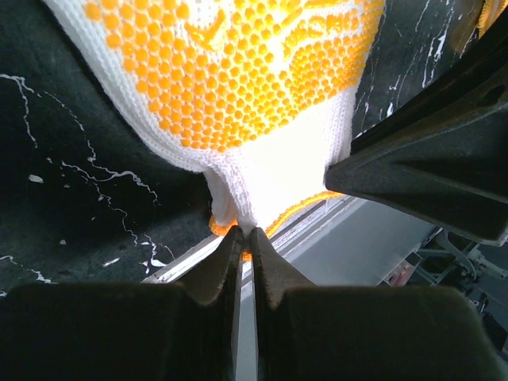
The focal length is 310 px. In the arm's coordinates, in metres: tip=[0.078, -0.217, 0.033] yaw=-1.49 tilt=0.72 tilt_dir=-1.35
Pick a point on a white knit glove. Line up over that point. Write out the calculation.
White knit glove: pixel (236, 89)
Spot straight below the gripper: (216, 204)
Error right in the image ≈ 0.001 m
Error up in the image ≈ 0.071 m
Image right, in the arm's axes = (cos(yaw), sin(yaw)) = (cos(-1.49), sin(-1.49)) = (0.081, -0.997)
Image up, in the arm's axes = (-sin(yaw), cos(yaw)) = (0.997, 0.081)
Move = error right × image right + error up × image up = 0.001 × (0.081, -0.997) + 0.071 × (0.997, 0.081) = (0.071, 0.005) m
New position = tip + move = (0.078, -0.217) + (0.071, 0.005) = (0.149, -0.212) m
Length of the move = √(0.071² + 0.005²) = 0.071 m
Lined up to begin with (within 0.02 m)? 0.071 ≥ 0.02, so no
